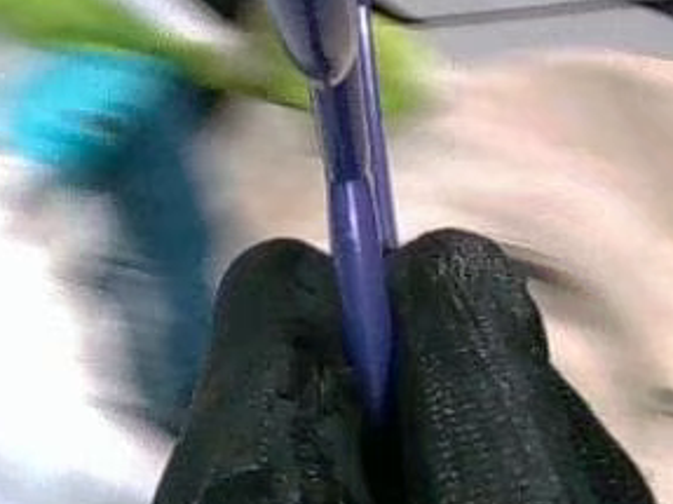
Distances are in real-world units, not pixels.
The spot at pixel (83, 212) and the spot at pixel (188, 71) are 88 mm apart.
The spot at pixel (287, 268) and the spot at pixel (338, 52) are 23 mm apart.
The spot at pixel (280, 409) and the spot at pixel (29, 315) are 217 mm apart.
